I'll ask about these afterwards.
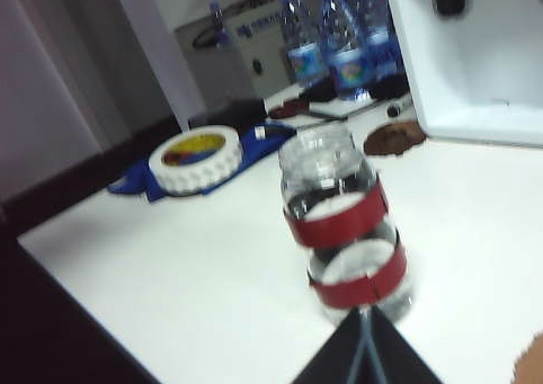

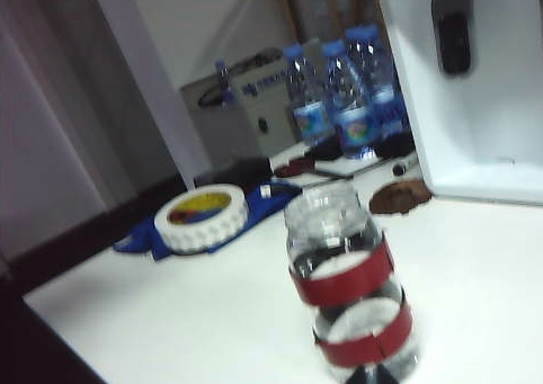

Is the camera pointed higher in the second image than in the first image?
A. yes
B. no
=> A.
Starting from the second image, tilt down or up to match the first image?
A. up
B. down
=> B.
